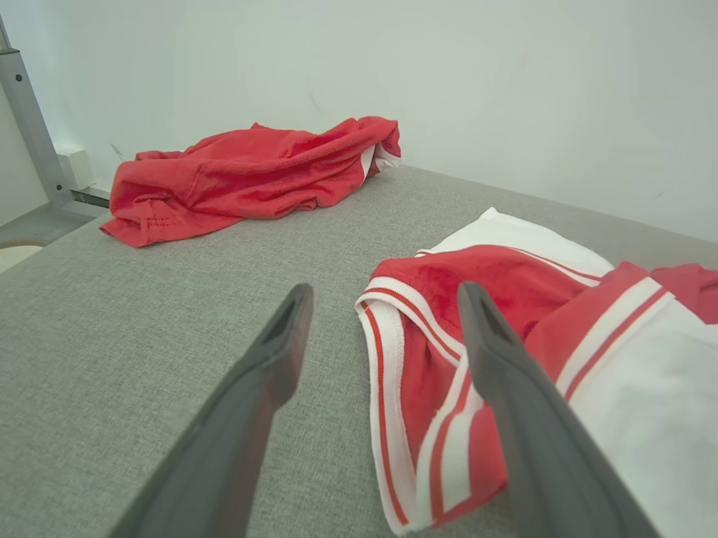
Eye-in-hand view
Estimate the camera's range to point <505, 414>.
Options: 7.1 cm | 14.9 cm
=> 7.1 cm
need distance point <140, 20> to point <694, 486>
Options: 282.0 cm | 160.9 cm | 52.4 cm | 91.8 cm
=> 91.8 cm
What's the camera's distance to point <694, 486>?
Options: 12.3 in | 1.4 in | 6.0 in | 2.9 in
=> 6.0 in
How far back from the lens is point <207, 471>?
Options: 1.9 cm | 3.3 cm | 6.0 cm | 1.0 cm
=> 6.0 cm
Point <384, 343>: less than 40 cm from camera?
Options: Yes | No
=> Yes
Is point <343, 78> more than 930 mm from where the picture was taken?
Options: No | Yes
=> No
